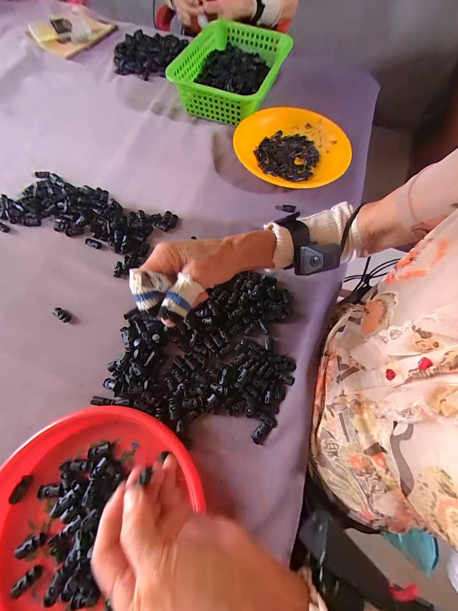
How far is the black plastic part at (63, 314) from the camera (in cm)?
36.0
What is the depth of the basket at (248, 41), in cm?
55.9
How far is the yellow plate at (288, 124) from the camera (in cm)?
49.5
